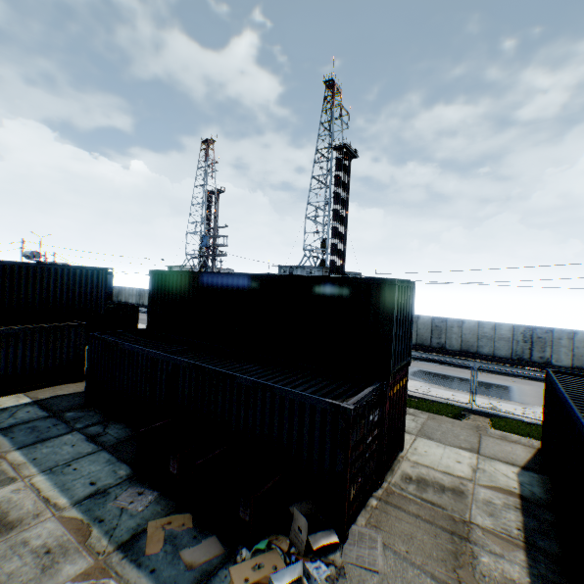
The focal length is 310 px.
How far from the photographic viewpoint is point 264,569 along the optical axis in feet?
20.7

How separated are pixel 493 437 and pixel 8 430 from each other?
18089mm

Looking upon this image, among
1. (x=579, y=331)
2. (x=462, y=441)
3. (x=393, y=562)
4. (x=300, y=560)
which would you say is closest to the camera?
(x=300, y=560)

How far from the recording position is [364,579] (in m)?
6.26

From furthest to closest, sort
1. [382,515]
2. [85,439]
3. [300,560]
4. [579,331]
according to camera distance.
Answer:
1. [579,331]
2. [85,439]
3. [382,515]
4. [300,560]

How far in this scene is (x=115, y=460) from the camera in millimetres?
9577

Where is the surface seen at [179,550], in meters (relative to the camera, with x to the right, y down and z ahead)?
(-2.35, 5.37, 6.60)

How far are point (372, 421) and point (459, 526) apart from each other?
3051 millimetres

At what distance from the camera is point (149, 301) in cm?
1571

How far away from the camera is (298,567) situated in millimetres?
6130

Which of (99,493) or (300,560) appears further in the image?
(99,493)

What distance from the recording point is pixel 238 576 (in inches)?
241

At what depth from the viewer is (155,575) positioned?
236 inches

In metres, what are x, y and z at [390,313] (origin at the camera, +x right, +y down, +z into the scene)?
(2.85, 0.59, 9.19)

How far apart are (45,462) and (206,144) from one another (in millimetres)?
69628

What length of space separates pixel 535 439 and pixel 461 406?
3294 millimetres

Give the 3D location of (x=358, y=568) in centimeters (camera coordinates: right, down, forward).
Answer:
(132, 558, 648)

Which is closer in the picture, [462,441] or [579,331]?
[462,441]

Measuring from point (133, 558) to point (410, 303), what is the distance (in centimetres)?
981

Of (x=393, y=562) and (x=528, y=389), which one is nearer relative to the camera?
(x=393, y=562)

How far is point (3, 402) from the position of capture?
1310 centimetres

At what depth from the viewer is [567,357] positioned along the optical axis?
24.3m

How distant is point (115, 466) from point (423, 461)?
32.0 ft
